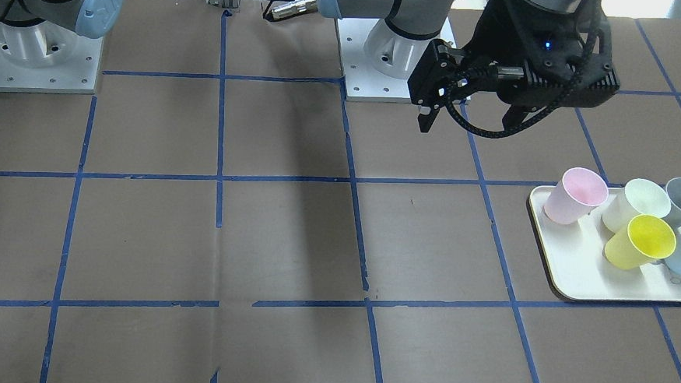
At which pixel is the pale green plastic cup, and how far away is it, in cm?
(644, 197), 92.3 cm
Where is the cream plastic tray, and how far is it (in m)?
(577, 265), 0.910 m
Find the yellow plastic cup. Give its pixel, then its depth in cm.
(647, 237), 89.1 cm
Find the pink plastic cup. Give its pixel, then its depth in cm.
(579, 190), 94.0 cm
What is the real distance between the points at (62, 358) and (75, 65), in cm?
58.6
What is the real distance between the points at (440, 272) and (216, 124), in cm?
48.5
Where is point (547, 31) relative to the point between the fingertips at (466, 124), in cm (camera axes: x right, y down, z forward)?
0.3, -4.3, -15.5
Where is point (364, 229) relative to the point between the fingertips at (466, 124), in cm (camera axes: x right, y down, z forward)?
-3.7, 11.4, 36.6
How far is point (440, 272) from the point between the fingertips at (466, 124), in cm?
38.6
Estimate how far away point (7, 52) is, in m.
1.057
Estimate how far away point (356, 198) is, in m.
0.960
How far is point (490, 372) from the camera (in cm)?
82.0
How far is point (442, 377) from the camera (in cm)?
80.9
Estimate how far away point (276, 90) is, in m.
1.086
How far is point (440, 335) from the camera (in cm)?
84.5
